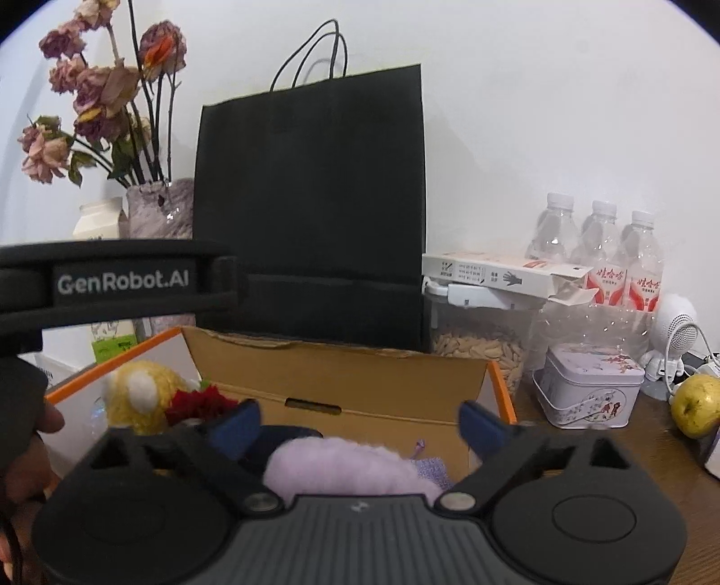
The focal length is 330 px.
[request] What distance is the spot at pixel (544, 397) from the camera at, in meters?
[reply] Roughly 0.297 meters from the viewpoint.
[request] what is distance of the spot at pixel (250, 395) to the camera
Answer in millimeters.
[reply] Somewhere near 332 millimeters.
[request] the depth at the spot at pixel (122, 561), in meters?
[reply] Looks like 0.031 meters.
